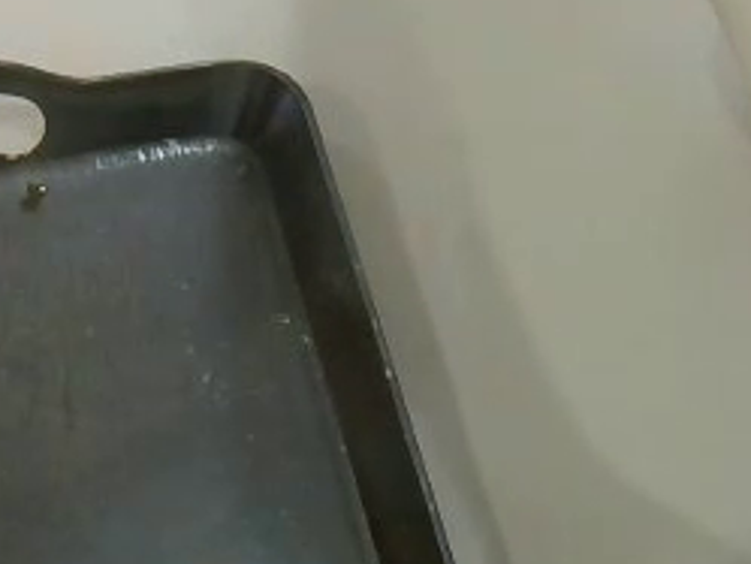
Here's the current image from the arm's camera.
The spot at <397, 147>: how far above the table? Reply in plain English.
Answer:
The spot at <397, 147> is 0.0 inches above the table.
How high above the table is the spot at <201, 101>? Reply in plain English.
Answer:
Relative to the table, the height of the spot at <201, 101> is 0.8 inches.
